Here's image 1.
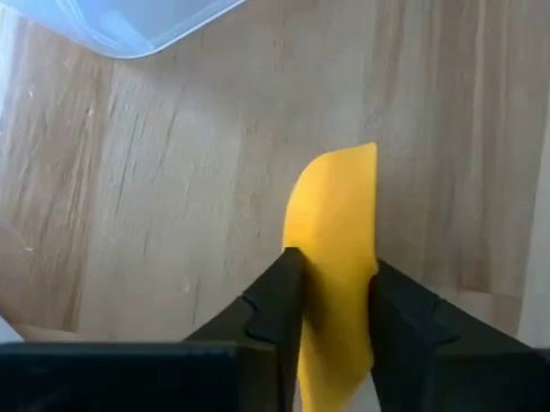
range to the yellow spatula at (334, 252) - 0.090 metres.
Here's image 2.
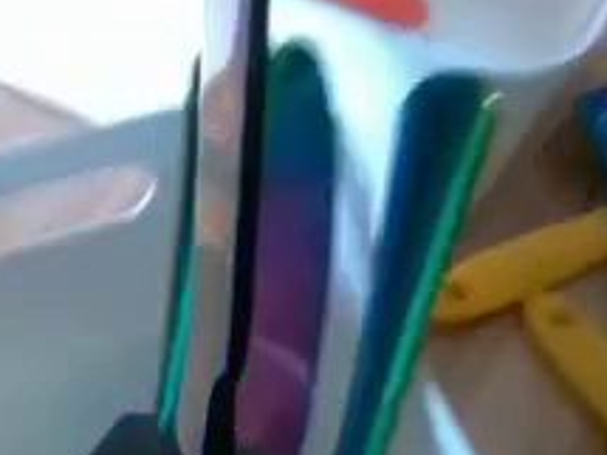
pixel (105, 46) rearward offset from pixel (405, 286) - 0.073 metres.
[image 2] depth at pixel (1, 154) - 0.192 metres.
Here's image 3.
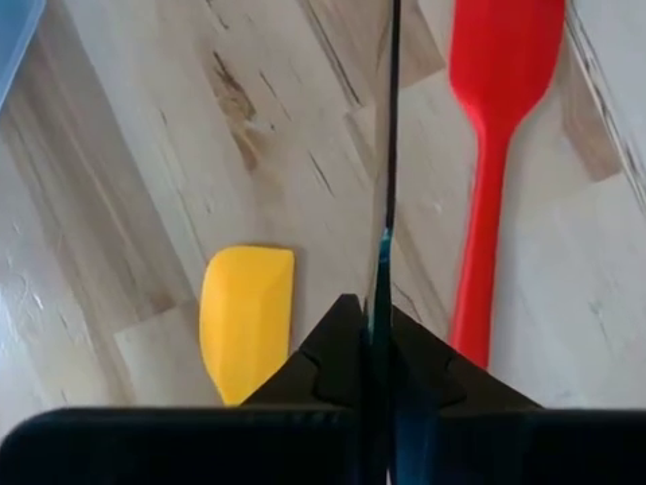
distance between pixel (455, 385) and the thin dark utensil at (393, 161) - 0.128 metres.
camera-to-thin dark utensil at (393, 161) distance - 0.178 metres.
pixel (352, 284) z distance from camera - 0.184 metres.
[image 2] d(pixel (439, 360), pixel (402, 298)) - 0.074 metres.
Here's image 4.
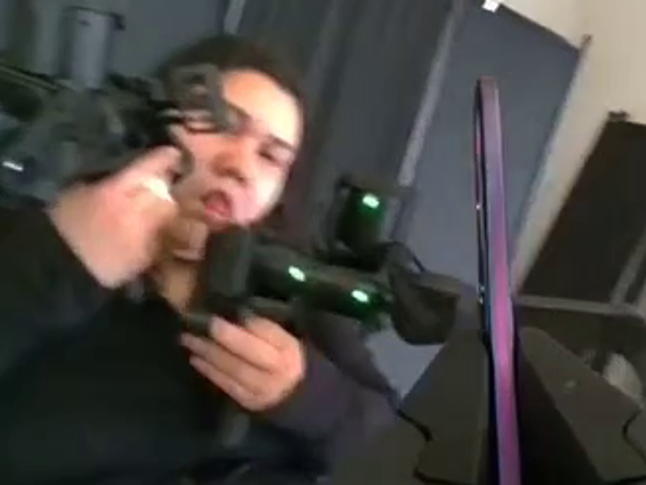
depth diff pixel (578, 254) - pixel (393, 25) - 1.029 metres.
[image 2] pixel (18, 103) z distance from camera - 0.302 metres.
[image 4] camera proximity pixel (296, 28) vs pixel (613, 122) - Pixel (296, 28).
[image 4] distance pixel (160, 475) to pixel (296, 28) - 1.554 metres.
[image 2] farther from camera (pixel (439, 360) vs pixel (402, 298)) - Pixel (439, 360).
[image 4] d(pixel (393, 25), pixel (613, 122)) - 1.801 metres.
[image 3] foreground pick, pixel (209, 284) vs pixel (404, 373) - Pixel (404, 373).
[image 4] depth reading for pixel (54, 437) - 0.554 metres.
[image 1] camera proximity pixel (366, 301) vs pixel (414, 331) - Pixel (414, 331).
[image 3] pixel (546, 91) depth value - 0.165 metres.
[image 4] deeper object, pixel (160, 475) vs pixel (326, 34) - Pixel (326, 34).
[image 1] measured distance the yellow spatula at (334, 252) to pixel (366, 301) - 0.014 metres.
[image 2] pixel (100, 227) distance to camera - 0.251 metres.
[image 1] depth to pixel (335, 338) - 0.090 metres.
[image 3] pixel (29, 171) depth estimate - 0.209 metres.
